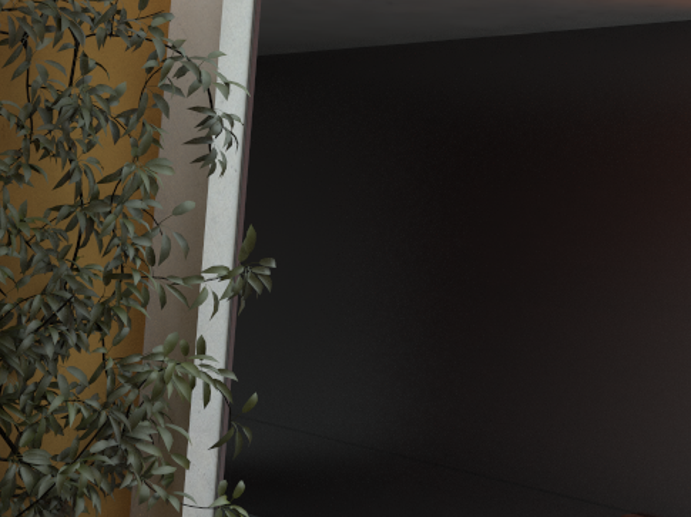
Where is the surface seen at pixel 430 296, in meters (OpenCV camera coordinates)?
(0.48, 0.22, 7.21)

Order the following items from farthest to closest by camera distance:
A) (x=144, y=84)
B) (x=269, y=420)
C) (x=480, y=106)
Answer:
(x=269, y=420) → (x=480, y=106) → (x=144, y=84)

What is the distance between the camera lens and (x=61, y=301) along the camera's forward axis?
3.26m

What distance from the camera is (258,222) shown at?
8282 millimetres

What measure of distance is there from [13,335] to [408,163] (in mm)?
4425

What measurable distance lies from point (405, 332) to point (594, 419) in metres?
1.34

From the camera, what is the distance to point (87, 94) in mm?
3258

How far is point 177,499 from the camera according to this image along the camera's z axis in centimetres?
342

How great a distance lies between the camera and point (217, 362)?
12.1ft

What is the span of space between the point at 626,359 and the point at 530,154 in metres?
1.21

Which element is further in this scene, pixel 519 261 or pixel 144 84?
pixel 519 261

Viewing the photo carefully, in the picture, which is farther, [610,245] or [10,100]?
[610,245]

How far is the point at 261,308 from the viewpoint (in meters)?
8.23

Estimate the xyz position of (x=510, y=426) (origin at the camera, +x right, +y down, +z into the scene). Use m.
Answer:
(0.87, 0.89, 6.78)

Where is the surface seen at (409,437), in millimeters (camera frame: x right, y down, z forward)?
(362, 1022, 7275)

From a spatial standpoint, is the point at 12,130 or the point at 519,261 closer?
the point at 12,130

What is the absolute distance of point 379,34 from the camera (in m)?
7.20

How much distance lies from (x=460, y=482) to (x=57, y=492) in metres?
4.16

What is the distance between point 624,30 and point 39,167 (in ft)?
13.0

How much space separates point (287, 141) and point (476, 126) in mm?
1548

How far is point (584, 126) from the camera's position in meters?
6.54

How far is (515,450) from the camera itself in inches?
266

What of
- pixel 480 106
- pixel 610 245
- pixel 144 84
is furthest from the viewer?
pixel 480 106
